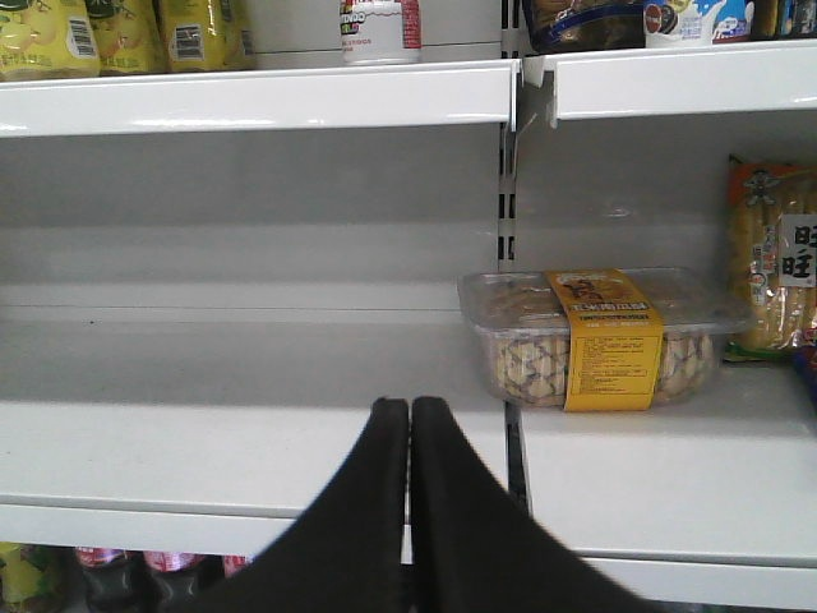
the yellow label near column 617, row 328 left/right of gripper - right
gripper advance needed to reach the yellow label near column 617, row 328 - 0.36 metres
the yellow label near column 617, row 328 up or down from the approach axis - down
